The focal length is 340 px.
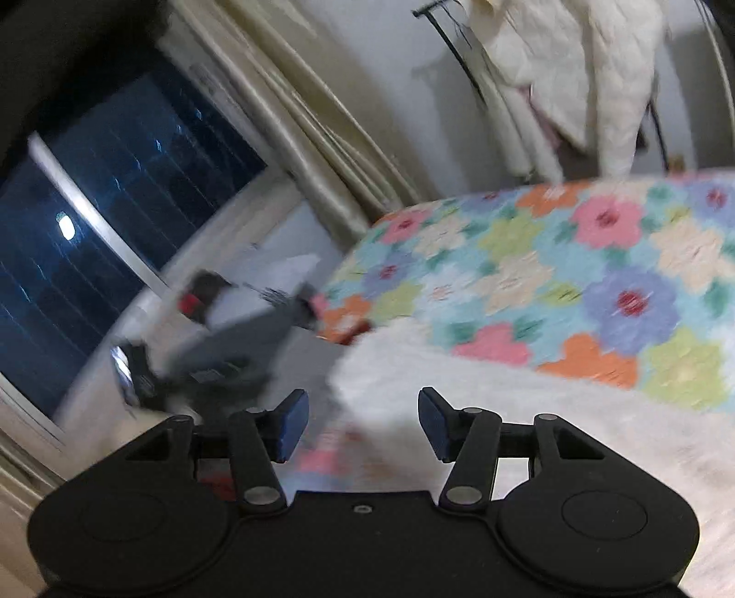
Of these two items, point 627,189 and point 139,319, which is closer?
point 627,189

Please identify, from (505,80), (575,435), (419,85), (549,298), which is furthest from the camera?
(419,85)

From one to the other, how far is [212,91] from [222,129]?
0.562 ft

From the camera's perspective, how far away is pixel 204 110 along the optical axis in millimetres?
1086

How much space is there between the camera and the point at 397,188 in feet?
4.32

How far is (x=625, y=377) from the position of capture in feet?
1.04

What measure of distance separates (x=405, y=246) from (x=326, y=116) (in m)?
0.70

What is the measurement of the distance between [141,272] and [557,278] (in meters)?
1.20

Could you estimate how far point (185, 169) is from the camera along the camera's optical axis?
1.09 meters

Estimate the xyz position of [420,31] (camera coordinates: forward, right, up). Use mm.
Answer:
(919, 219, 1047)

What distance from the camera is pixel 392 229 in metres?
0.93

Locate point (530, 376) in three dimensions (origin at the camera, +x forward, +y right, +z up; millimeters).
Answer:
(404, 221, -76)

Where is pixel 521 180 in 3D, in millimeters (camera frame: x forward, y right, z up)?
(885, 479, 410)

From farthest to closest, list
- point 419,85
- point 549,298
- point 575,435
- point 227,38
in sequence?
point 419,85, point 227,38, point 549,298, point 575,435

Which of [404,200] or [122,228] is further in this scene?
[404,200]

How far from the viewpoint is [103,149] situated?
87.2 centimetres

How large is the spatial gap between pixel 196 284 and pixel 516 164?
102.4cm

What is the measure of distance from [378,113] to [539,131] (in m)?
0.84

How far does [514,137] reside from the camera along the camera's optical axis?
2.558 feet

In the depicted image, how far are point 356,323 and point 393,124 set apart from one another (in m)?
1.10

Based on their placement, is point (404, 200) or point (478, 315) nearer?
point (478, 315)

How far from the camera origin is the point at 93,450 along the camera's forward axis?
0.91 meters

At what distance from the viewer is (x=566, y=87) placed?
1.862ft
